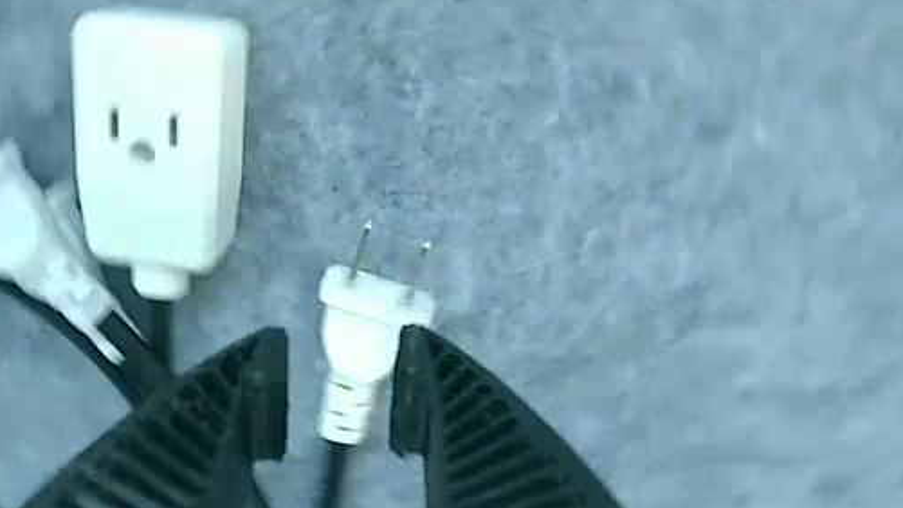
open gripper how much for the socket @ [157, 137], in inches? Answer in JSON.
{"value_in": 1.3}
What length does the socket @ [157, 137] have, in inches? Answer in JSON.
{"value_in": 2.3}
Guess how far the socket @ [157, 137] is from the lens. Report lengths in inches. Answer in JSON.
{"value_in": 6.1}
